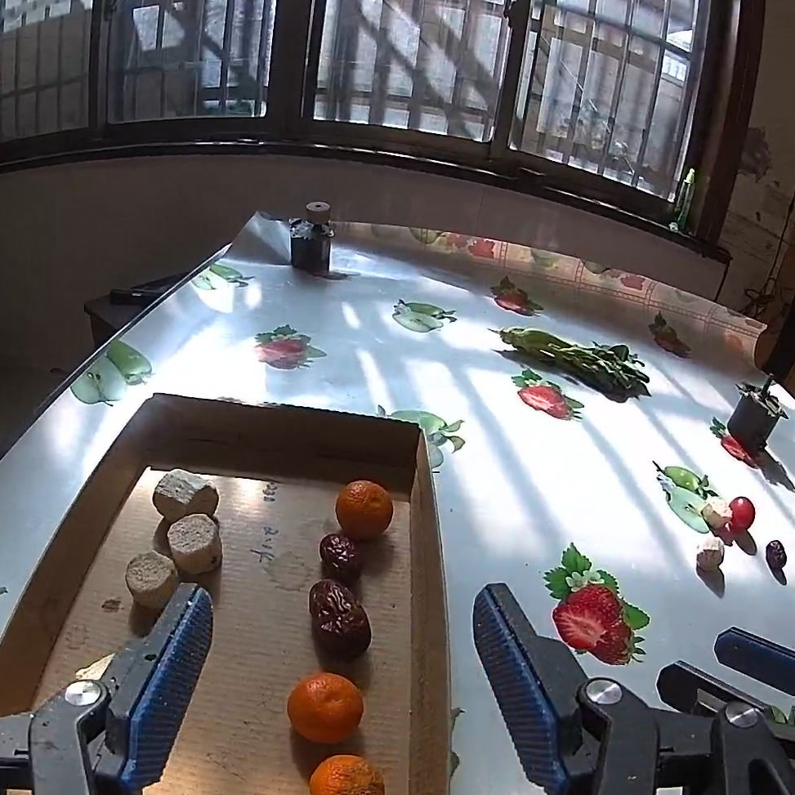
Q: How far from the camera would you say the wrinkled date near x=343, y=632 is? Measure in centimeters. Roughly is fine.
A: 23
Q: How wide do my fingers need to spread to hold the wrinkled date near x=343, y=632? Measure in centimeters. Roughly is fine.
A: 3
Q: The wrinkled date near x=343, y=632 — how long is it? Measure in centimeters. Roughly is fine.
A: 4
